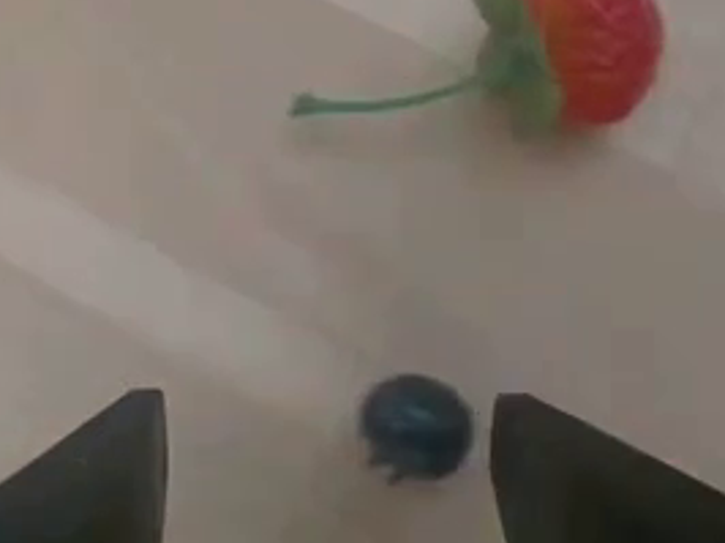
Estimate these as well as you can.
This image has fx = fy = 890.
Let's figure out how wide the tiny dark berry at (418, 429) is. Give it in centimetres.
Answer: 1.6cm
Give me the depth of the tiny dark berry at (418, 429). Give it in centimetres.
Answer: 12.2cm
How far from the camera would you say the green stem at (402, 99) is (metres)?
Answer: 0.137m
